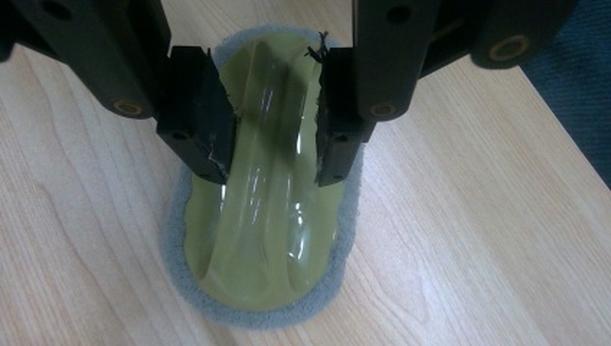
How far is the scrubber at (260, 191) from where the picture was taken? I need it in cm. 9.5 cm.
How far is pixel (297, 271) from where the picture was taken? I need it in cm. 9.6 cm.
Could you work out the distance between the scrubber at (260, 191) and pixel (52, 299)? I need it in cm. 12.1 cm.
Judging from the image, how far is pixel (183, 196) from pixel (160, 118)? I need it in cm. 8.9 cm.
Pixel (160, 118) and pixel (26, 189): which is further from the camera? Pixel (26, 189).
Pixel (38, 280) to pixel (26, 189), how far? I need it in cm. 4.4 cm.
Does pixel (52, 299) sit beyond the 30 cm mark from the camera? No.
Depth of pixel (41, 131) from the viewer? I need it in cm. 15.6 cm.
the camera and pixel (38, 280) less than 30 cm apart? Yes.
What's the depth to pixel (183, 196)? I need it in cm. 15.4 cm.
